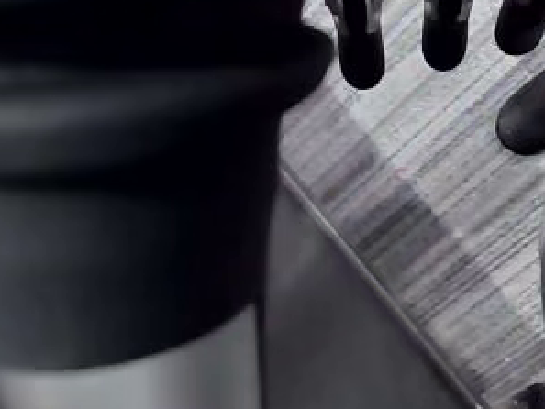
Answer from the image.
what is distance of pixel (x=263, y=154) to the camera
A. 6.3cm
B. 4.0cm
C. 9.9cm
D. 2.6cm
A
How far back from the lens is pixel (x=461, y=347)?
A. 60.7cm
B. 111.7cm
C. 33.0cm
A
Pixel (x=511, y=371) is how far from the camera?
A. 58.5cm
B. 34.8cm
A
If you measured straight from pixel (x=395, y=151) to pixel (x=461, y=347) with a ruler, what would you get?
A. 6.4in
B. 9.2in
B
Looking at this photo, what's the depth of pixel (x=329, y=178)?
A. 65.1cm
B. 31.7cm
A
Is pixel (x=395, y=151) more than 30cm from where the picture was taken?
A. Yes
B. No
A
